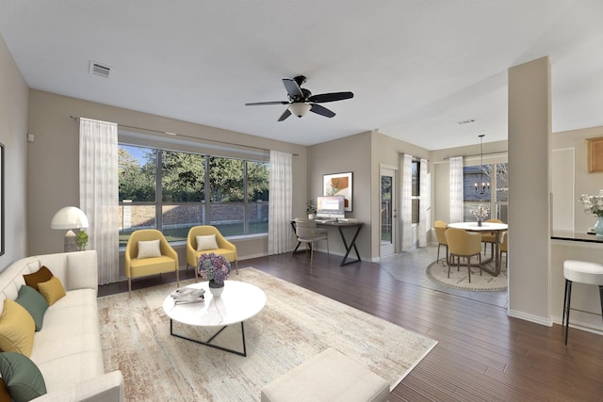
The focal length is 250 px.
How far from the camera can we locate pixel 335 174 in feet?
19.9

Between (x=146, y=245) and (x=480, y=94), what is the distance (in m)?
5.31

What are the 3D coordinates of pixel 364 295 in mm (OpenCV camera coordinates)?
(868, 1306, 3498)

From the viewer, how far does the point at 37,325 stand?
1.80 metres

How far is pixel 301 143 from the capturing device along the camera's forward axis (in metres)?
6.56

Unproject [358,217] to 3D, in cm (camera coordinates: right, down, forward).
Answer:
(128, 36, 568)

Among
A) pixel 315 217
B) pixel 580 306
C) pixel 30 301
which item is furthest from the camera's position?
pixel 315 217

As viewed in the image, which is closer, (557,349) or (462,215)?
(557,349)

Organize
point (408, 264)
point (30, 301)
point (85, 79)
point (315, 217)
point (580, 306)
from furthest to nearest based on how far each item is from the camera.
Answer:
point (315, 217) → point (408, 264) → point (85, 79) → point (580, 306) → point (30, 301)

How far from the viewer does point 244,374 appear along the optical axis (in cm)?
194

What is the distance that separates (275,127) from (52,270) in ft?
12.8

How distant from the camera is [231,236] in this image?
18.4 ft

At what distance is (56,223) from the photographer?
2.96 metres

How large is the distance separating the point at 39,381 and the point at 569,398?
10.0 feet

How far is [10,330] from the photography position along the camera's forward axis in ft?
4.59

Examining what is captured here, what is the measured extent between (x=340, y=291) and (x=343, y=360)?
221cm

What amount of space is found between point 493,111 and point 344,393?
189 inches

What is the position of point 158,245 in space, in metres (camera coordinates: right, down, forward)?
(-2.25, 0.70, 3.97)

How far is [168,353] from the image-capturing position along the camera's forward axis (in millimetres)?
2180

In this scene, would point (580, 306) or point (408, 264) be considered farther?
point (408, 264)

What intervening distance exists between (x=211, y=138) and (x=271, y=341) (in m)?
4.03

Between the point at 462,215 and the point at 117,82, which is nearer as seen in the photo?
the point at 117,82

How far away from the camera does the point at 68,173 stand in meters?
3.68
